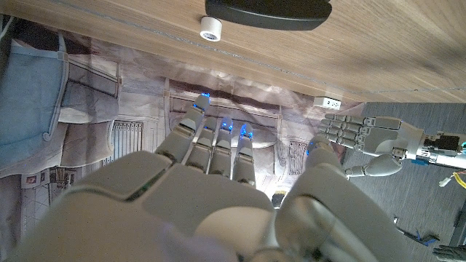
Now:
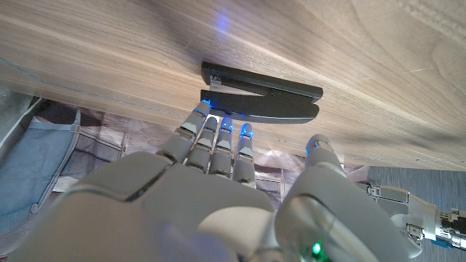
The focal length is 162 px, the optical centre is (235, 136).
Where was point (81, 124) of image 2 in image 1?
[68, 52]
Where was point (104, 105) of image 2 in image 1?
[88, 24]
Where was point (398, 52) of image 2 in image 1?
out of view
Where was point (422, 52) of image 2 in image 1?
out of view
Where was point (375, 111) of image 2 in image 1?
[391, 17]
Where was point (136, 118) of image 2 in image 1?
[127, 45]
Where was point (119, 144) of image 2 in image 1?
[114, 75]
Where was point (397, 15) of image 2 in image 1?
out of view
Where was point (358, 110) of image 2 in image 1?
[373, 15]
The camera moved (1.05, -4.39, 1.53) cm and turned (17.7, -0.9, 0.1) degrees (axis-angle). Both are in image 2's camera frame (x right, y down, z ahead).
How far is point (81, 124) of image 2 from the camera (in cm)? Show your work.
Match in image 1: (68, 52)
Lens distortion: small, but non-square pixels can throw off triangulation
Depth ~ 60.7 cm
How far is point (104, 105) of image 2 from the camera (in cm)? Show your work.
Match in image 1: (88, 24)
Lens distortion: small, but non-square pixels can throw off triangulation
Depth ~ 50.3 cm
